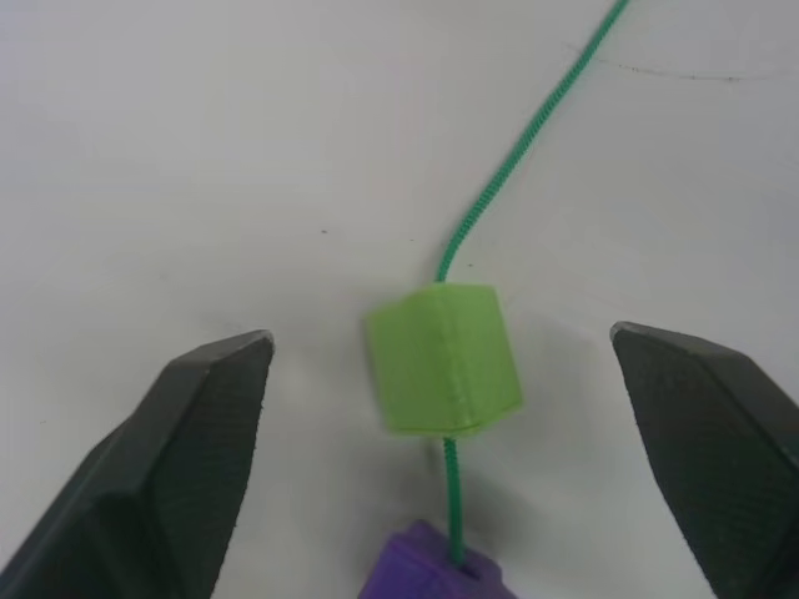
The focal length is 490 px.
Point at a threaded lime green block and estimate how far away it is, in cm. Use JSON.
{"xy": [442, 361], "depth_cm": 9.0}
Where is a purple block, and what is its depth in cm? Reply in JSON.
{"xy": [415, 568], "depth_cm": 8.8}
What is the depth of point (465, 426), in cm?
8.7
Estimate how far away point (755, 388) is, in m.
0.07
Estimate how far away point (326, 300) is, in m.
0.11
